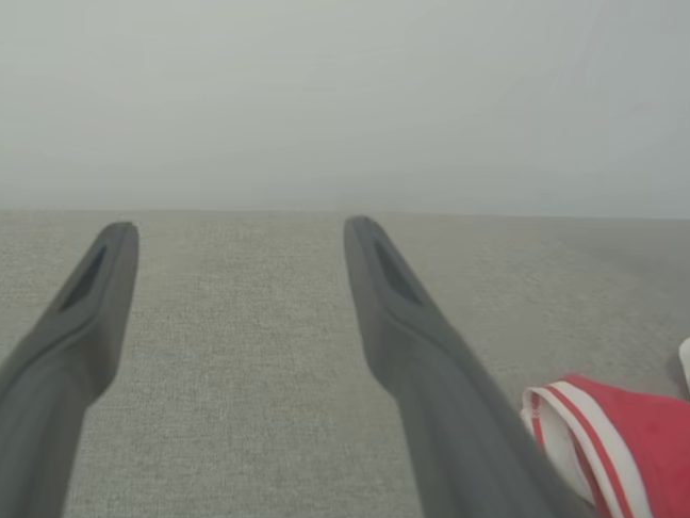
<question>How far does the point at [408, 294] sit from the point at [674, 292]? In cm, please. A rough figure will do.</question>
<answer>Around 42 cm</answer>
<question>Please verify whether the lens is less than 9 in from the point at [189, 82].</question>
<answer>No</answer>
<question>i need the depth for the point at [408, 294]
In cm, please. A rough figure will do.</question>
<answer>Around 9 cm</answer>
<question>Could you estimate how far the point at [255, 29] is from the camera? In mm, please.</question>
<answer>Around 526 mm</answer>
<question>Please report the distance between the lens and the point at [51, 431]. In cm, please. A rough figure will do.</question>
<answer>Around 6 cm</answer>
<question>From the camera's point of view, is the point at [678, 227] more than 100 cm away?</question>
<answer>No</answer>
